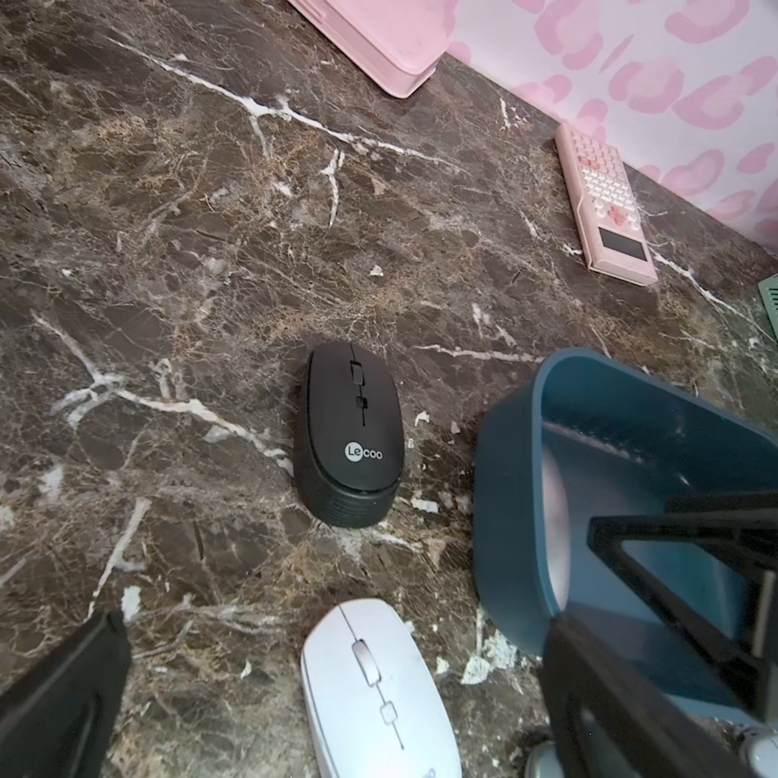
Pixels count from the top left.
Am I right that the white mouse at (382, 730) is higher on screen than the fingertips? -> no
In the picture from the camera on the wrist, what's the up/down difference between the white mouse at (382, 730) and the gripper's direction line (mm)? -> down by 111 millimetres
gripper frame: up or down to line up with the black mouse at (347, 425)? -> down
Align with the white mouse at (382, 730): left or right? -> right
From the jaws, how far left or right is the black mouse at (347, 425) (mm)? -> right by 8 millimetres
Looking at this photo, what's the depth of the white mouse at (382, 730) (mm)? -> 179 millimetres
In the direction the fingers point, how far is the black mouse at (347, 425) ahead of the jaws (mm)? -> 127 millimetres
